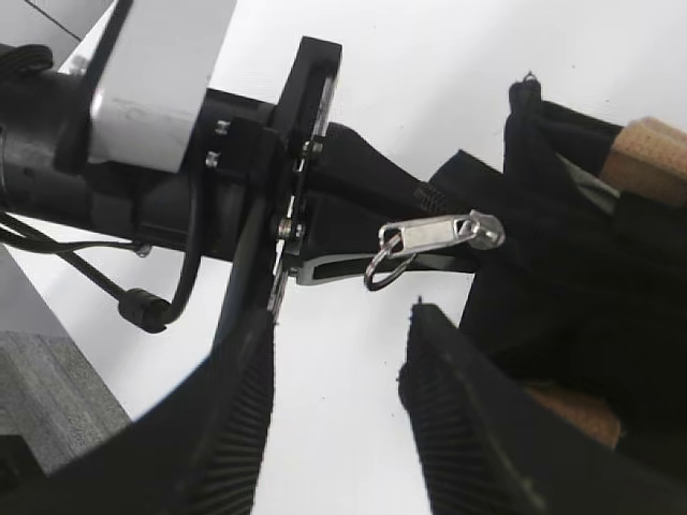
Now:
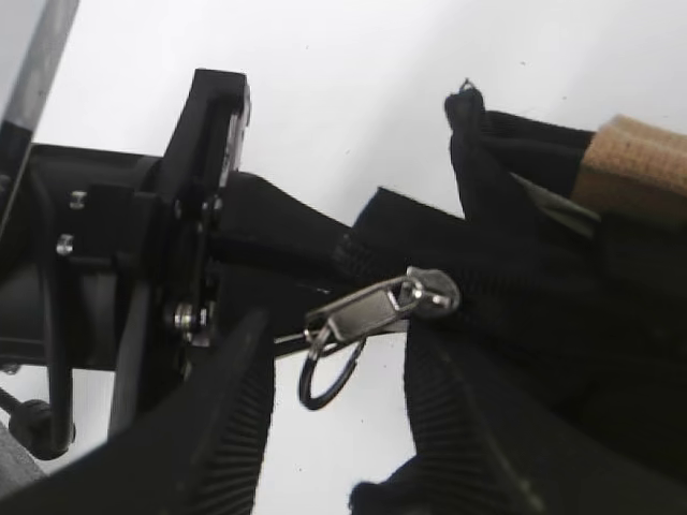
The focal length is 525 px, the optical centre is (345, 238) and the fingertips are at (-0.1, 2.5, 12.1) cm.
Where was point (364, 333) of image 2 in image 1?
[426, 252]
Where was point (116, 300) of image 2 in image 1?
[242, 207]
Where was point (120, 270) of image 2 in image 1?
[250, 184]
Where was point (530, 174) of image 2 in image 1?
[569, 153]
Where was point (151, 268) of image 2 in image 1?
[267, 187]
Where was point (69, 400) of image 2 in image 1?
[194, 280]
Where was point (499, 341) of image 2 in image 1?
[527, 271]
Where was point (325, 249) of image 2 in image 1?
[398, 192]
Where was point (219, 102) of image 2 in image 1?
[319, 65]
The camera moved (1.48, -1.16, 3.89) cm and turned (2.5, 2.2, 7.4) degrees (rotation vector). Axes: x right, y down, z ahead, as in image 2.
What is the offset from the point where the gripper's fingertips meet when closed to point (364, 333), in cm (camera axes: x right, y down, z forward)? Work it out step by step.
In image 1: (426, 252)
Lens distortion: small
Corrected for the turn = (426, 252) rotated by (-2.5, -2.2, -7.4) degrees = (408, 266)
Parallax in y = 266 − 333 = -67 px
Pixels from centre = 266 − 238 = 28 px
Depth = (focal length × move down − pixels from centre × move ahead) / parallax = (525 × (-1.16) − 28 × 3.89) / (-67) = (-609 − 108.92) / (-67) = -717.92 / (-67) = 10.7 cm
Right of the camera = (x − centre x) × depth / focal length = (364 − 345) × 10.7 / 525 = 0.4 cm
Down from the camera = (y − centre y) × depth / focal length = (333 − 238) × 10.7 / 525 = 1.9 cm
Offset = (right, down, depth) − fingertips = (0.4, 1.9, 10.7) − (-0.1, 2.5, 12.1) = (0.5, -0.6, -1.4) cm
Between the fingers? maybe
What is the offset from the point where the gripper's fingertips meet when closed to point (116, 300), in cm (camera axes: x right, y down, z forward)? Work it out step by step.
In image 1: (242, 207)
Lens distortion: small
Corrected for the turn = (242, 207) rotated by (-2.5, -2.2, -7.4) degrees = (219, 245)
Parallax in x = 219 − 116 = 103 px
Pixels from centre = 219 − 345 = -126 px
Depth = (focal length × move right − pixels from centre × move ahead) / parallax = (525 × 1.48 − (-126) × 3.89) / 103 = (777 − (-490.14)) / 103 = 1267.14 / 103 = 12.3 cm
Right of the camera = (x − centre x) × depth / focal length = (116 − 345) × 12.3 / 525 = -5.4 cm
Down from the camera = (y − centre y) × depth / focal length = (300 − 238) × 12.3 / 525 = 1.5 cm
Offset = (right, down, depth) − fingertips = (-5.4, 1.5, 12.3) − (-0.1, 2.5, 12.1) = (-5.3, -1.0, 0.2) cm
Between the fingers? no
